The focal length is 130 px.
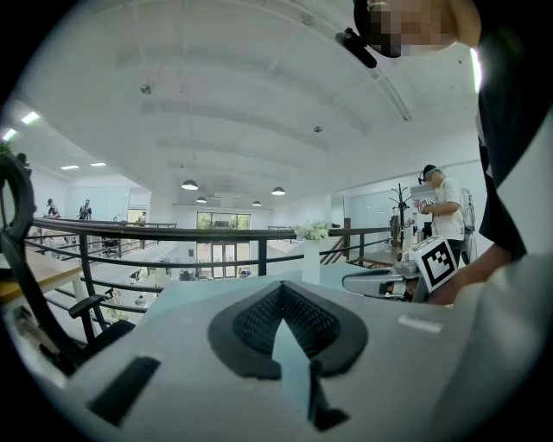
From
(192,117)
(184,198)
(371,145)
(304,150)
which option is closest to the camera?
(192,117)

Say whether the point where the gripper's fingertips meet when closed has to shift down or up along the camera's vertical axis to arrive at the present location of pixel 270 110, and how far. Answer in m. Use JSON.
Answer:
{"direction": "up", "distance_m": 2.646}

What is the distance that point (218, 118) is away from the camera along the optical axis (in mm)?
2577

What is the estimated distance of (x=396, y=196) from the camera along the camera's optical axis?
3.614 m

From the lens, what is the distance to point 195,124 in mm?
2652

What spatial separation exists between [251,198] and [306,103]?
5171 millimetres

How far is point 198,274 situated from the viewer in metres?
6.571

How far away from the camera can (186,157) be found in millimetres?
3874

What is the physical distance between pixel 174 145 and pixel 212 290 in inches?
188.72

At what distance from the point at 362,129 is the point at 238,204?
5.974 m

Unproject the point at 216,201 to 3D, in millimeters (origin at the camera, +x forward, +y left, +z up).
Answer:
(6316, 3312, 958)

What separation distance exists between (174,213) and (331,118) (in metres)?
7.564

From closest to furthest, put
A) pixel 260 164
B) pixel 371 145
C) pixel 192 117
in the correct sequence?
pixel 192 117 < pixel 371 145 < pixel 260 164

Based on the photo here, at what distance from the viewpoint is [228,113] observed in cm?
252.7

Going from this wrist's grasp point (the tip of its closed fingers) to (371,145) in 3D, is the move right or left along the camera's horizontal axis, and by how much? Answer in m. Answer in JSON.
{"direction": "right", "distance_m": 2.390}

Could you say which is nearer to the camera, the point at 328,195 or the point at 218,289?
the point at 218,289

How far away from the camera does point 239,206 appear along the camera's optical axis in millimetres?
6541

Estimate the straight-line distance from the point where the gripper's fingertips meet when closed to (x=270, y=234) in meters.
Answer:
0.857

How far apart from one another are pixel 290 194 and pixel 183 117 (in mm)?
5050

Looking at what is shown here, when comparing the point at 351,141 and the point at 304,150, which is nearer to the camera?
the point at 351,141

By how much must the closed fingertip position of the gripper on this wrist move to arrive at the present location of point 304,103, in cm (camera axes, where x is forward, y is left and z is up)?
(216.3, -51.9, 262.6)

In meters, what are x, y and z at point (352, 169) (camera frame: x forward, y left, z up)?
(3.379, -2.075, 1.468)

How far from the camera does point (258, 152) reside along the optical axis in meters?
4.306

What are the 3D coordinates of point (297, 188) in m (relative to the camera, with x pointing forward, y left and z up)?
(5.730, -0.769, 1.415)

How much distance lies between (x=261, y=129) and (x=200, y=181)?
394.5 centimetres

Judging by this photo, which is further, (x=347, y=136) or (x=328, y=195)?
(x=328, y=195)

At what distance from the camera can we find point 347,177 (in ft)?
11.602
